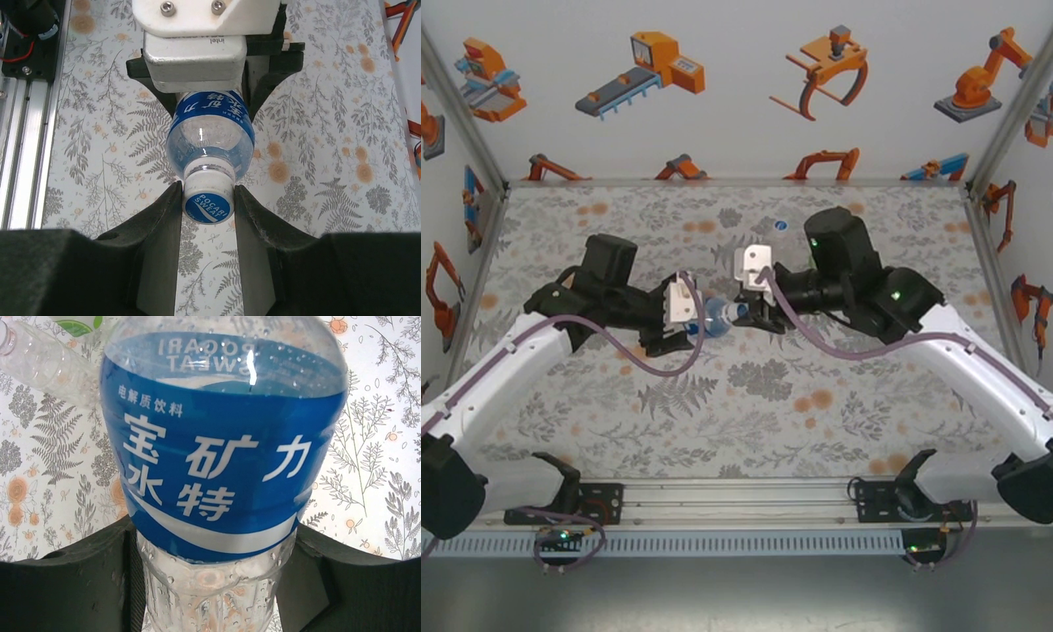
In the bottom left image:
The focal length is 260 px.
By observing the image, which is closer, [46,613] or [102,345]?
[46,613]

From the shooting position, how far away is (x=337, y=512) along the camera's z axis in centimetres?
29.3

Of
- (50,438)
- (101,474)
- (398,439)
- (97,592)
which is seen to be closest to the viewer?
(97,592)

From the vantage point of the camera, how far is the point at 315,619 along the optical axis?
0.07 meters

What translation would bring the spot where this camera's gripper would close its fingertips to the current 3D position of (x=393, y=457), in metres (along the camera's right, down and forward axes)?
(0.204, -0.037, 0.133)

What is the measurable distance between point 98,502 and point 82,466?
6.2 cm

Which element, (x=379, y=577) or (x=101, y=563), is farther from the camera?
(x=101, y=563)

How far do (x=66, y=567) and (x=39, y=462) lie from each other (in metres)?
0.42

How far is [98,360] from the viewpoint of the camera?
1.276 ft

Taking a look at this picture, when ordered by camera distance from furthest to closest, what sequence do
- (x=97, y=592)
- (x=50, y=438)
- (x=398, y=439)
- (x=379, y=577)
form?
(x=50, y=438), (x=398, y=439), (x=97, y=592), (x=379, y=577)

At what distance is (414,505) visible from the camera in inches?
10.81

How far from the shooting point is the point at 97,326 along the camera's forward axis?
36.9 cm

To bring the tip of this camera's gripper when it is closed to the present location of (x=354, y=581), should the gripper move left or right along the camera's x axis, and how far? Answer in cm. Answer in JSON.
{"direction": "right", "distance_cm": 2.9}

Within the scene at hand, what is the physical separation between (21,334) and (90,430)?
147 millimetres

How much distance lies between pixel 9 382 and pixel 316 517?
525 millimetres

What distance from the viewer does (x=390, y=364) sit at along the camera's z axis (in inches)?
11.42

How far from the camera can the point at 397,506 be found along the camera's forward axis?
0.28m

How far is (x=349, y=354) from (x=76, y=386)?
0.35m

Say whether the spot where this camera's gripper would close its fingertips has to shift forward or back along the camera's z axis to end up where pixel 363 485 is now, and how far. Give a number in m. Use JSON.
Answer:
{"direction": "forward", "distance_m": 0.139}

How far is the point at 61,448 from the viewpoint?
0.40 metres

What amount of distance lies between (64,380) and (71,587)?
32.8 cm

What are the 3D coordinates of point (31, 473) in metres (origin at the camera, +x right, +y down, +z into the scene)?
(-0.281, -0.002, 0.407)

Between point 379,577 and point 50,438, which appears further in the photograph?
point 50,438

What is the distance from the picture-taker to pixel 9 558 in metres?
0.41

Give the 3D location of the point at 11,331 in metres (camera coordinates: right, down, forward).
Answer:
(-0.195, -0.142, 0.254)

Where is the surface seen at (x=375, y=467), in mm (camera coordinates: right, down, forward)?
(188, -8, 286)

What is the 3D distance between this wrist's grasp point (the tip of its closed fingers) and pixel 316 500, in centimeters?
19.6
